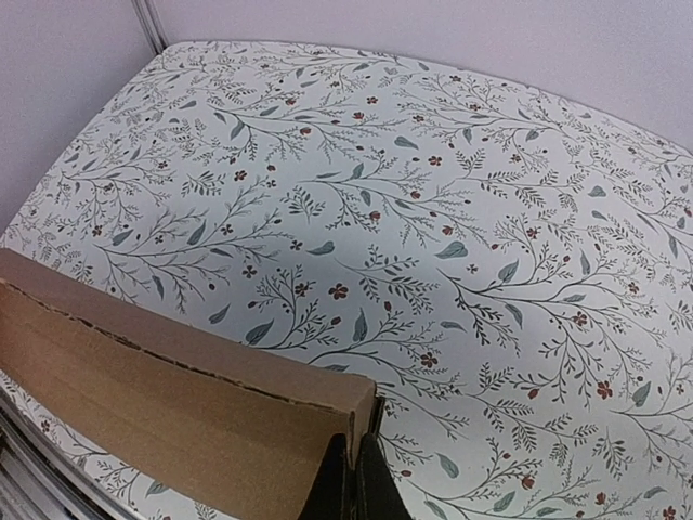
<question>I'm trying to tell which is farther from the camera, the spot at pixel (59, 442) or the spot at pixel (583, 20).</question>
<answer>The spot at pixel (583, 20).</answer>
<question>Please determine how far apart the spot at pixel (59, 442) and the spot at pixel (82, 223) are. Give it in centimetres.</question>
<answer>28.7 centimetres.</answer>
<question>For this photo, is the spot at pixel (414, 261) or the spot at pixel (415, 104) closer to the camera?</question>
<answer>The spot at pixel (414, 261).</answer>
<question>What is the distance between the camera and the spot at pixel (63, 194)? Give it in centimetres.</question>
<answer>45.0 centimetres.</answer>
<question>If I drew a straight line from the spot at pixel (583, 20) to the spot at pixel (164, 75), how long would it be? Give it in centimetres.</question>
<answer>71.4 centimetres.</answer>
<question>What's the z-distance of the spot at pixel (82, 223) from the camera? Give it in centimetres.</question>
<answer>41.5 centimetres.</answer>
